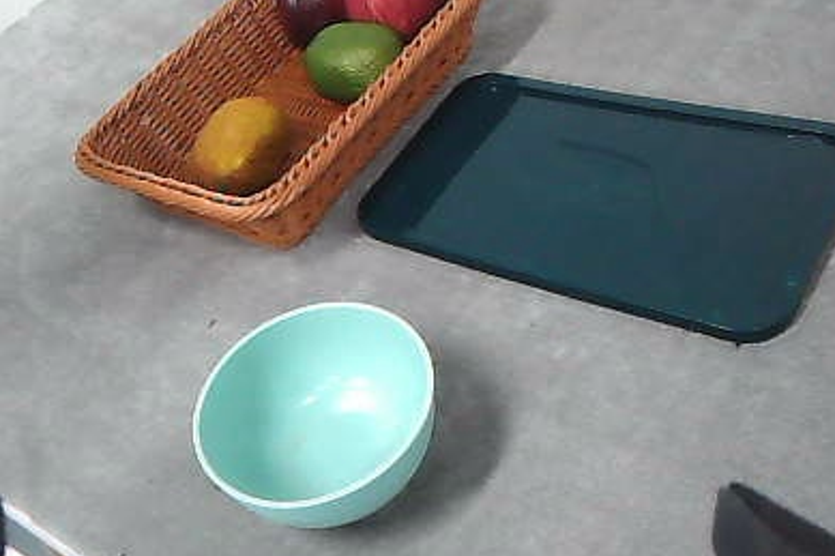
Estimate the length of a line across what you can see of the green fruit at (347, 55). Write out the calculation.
Actual size ≈ 6.2 cm
Edges: (315, 90), (377, 24)
Apparent size = sqrt((377 - 315)^2 + (90 - 24)^2) = 91 px
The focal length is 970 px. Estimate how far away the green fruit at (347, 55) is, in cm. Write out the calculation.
Distance = focal length * actual size / apparent size = 970 * 6.2 / 91 = 66.1 cm
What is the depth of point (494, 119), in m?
0.646
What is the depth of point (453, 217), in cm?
59.1
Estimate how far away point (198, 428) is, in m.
0.448
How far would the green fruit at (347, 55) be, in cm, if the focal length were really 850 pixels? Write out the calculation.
Distance = focal length * actual size / apparent size = 850 * 6.2 / 91 = 57.9 cm
